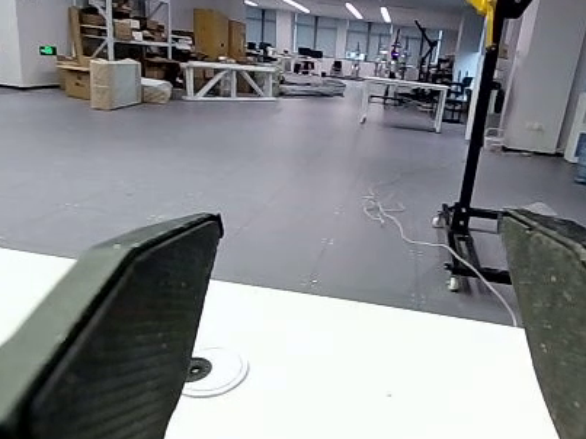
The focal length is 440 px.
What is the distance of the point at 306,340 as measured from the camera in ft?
1.376

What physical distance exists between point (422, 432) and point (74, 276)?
1.063 feet

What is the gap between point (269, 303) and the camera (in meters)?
0.477

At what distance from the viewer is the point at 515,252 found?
8.7 cm

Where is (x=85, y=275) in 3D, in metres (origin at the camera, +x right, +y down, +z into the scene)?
(-0.031, 0.008, 0.071)

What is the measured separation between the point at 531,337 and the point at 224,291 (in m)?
0.432

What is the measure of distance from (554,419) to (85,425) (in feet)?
0.241

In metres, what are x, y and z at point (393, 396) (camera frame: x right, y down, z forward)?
(0.082, 0.144, 0.359)

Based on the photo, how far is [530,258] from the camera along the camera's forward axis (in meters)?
0.080

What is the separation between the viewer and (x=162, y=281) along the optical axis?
0.262 feet

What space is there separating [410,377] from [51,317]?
1.194 ft

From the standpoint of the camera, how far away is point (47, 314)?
0.065 metres

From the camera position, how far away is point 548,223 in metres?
0.077

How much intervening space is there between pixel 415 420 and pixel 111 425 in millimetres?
319

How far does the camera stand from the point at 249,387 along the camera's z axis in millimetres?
365

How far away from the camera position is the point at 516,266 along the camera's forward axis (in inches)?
3.39

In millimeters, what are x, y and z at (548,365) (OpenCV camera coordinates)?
(45, 26, 75)

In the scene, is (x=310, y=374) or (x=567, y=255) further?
(x=310, y=374)

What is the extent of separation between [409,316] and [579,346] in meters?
0.415
